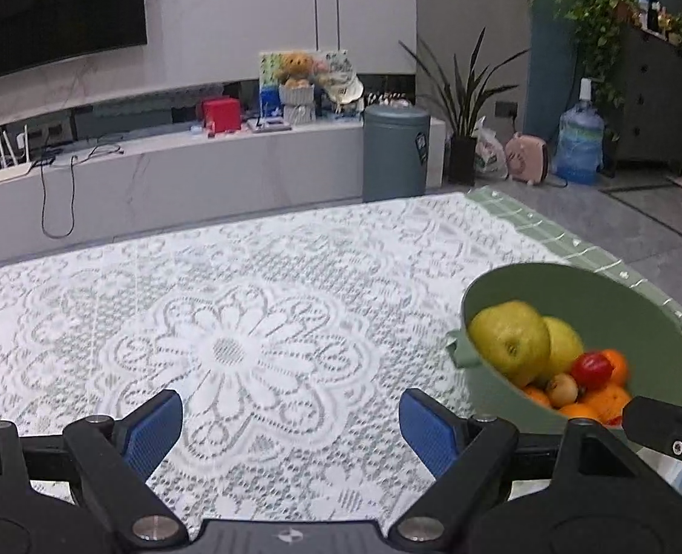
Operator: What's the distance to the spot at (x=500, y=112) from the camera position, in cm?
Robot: 228.6 centimeters
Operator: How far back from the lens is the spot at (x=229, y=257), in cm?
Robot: 54.5 centimeters
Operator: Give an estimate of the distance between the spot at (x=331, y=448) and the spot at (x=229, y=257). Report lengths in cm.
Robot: 31.1 centimeters
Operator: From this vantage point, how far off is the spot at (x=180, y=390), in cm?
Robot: 34.4 centimeters
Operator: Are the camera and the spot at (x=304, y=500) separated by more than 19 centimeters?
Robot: yes
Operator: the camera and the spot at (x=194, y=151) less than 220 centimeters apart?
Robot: yes
